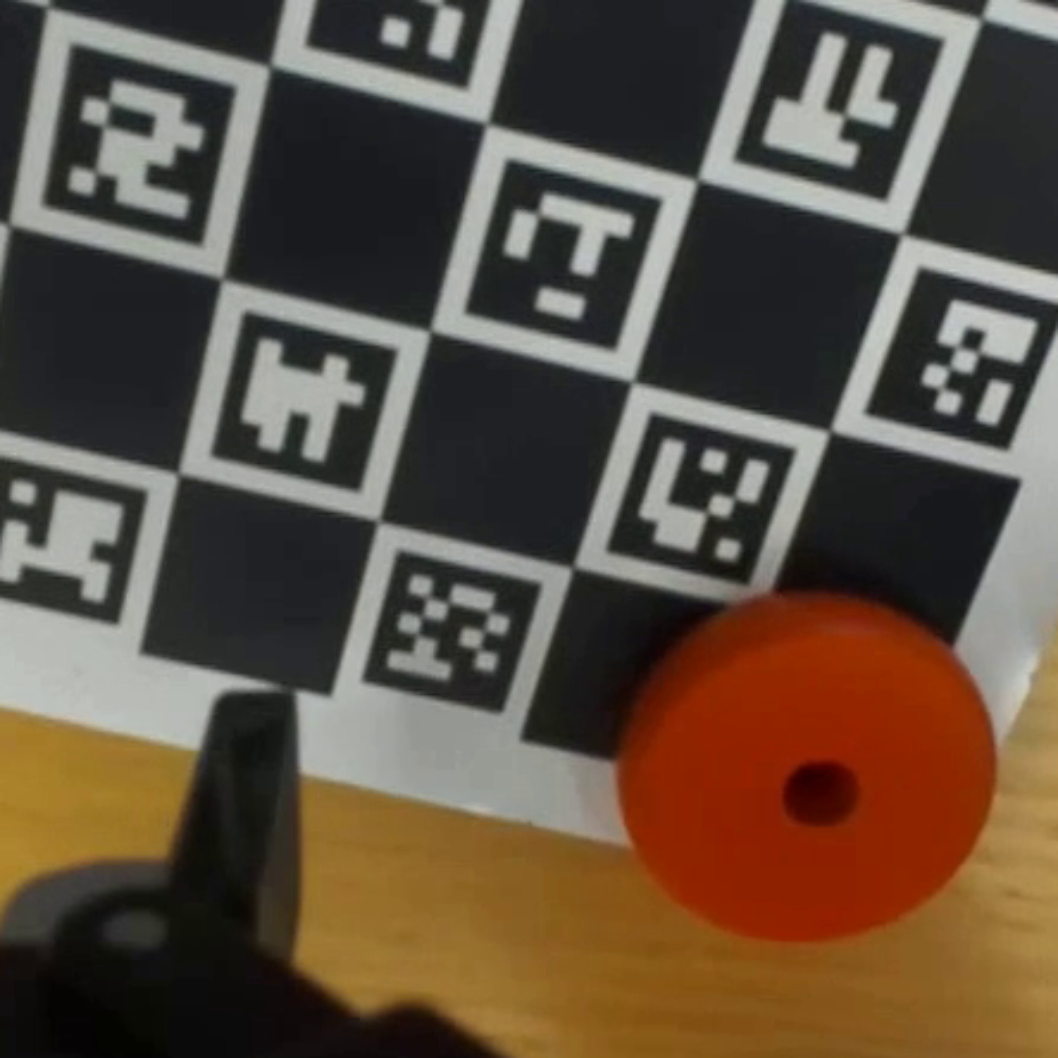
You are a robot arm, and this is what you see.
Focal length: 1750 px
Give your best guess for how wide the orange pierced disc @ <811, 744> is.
My estimate is 37 mm.

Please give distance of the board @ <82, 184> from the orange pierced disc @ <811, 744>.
Somewhere around 88 mm.

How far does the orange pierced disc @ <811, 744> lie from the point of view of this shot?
Somewhere near 171 mm.

